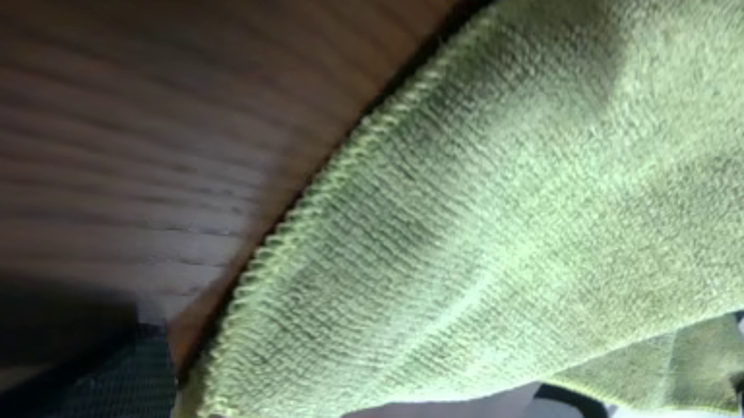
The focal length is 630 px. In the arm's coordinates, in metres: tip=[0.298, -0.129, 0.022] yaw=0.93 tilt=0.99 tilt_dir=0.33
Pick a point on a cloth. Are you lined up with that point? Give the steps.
Cloth: at (667, 146)
Going straight down, the gripper lands at: (278, 220)
Error right in the image ≈ 0.073 m
Error up in the image ≈ -0.019 m (measured parallel to the ground, though from here the point appears above the landing spot)
Image right, in the arm's axes = (cos(yaw), sin(yaw)) = (cos(0.93), sin(0.93)) = (0.598, 0.802)
Image up, in the arm's axes = (-sin(yaw), cos(yaw)) = (-0.802, 0.598)
Move = error right × image right + error up × image up = 0.073 × (0.598, 0.802) + (-0.019) × (-0.802, 0.598) = (0.059, 0.047) m
New position = tip + move = (0.298, -0.129) + (0.059, 0.047) = (0.357, -0.082) m
Distance to move = √(0.059² + 0.047²) = 0.075 m
Lined up (within 0.02 m)? 0.075 ≥ 0.02, so no
